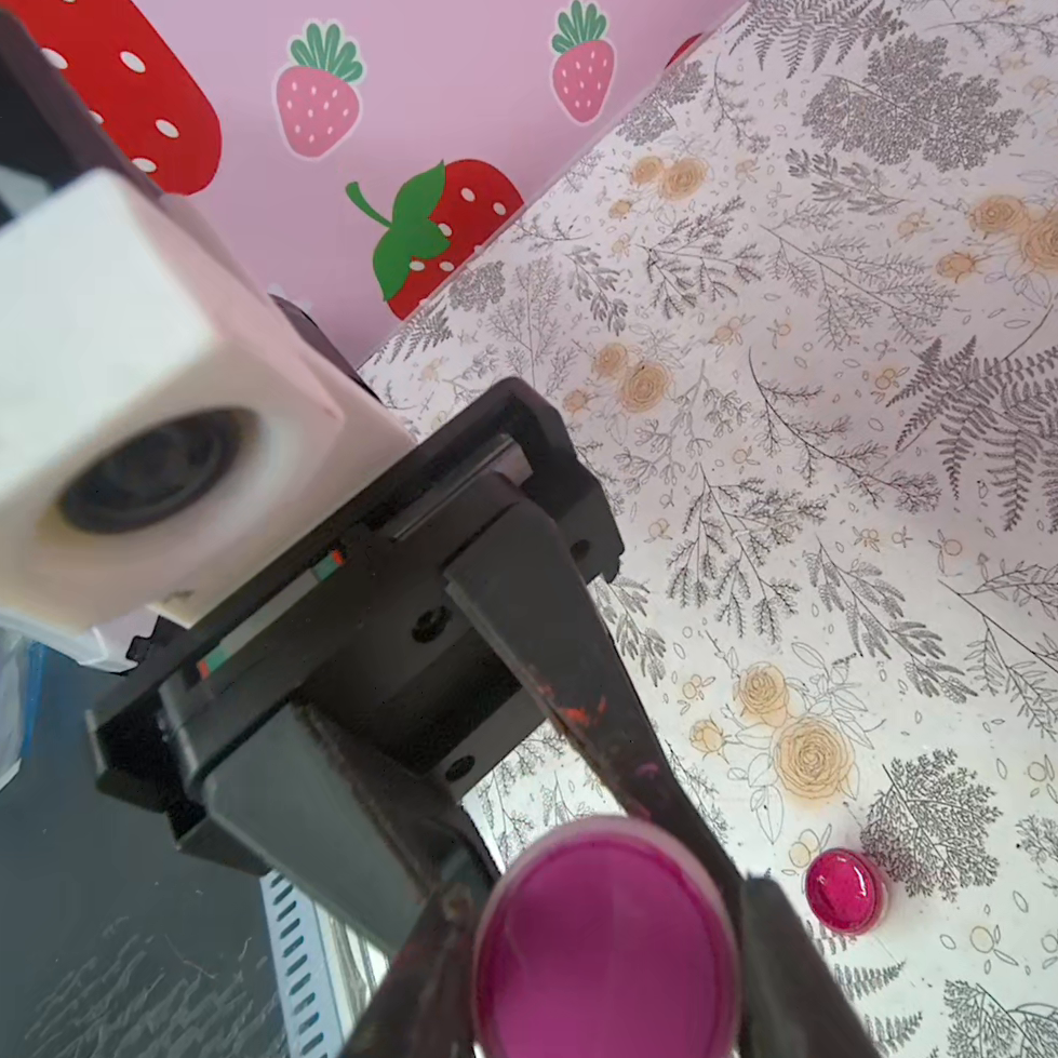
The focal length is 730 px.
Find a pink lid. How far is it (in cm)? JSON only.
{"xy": [608, 989], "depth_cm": 8.1}
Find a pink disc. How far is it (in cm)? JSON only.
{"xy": [846, 894], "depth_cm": 32.3}
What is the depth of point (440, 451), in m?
0.135
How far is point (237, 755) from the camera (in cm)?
11.5
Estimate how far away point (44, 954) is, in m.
0.566
